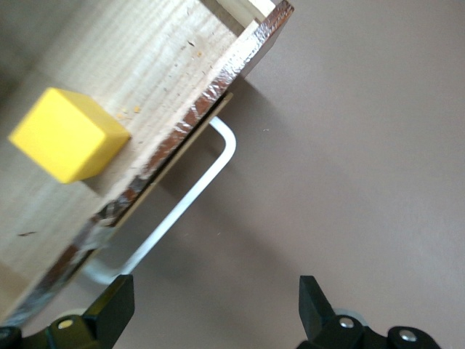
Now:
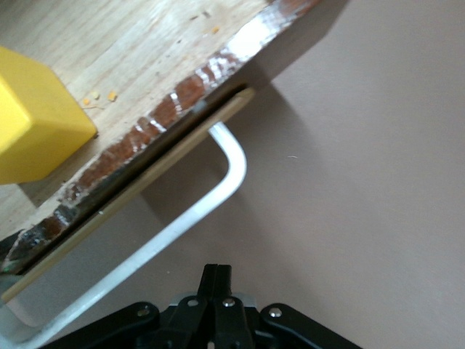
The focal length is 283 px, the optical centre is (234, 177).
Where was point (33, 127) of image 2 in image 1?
[106, 139]
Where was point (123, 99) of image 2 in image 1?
[145, 110]
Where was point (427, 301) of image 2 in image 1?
[379, 218]
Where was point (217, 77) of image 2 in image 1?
[215, 94]
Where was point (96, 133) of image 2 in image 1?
[129, 136]
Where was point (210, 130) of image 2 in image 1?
[210, 122]
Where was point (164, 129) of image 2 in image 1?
[192, 127]
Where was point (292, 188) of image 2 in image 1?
[269, 153]
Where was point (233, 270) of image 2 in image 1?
[236, 223]
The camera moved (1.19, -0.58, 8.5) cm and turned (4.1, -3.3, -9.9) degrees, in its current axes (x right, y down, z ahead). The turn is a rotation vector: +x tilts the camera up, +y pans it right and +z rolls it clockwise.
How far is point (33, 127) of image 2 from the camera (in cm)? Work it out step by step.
Match in image 1: (106, 139)
Lens distortion: small
With the camera's turn undone = (106, 139) rotated by (-4.1, 3.3, 9.9) degrees = (133, 141)
Parallax in x = 133 - 33 = 100 px
Pixels from centre = 133 - 234 = -101 px
Depth = (focal length * move right - pixels from centre * move ahead) / parallax = (283 * 1.19 - (-101) * 8.5) / 100 = (336.77 - (-858.5)) / 100 = 1195.27 / 100 = 12.0 cm
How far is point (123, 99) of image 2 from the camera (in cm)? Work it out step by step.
Match in image 1: (145, 110)
Lens distortion: small
With the camera's turn undone = (145, 110) rotated by (-4.1, 3.3, 9.9) degrees = (174, 119)
Parallax in x = 174 - 123 = 51 px
Pixels from centre = 174 - 234 = -60 px
Depth = (focal length * move right - pixels from centre * move ahead) / parallax = (283 * 1.19 - (-60) * 8.5) / 51 = (336.77 - (-510)) / 51 = 846.77 / 51 = 16.6 cm
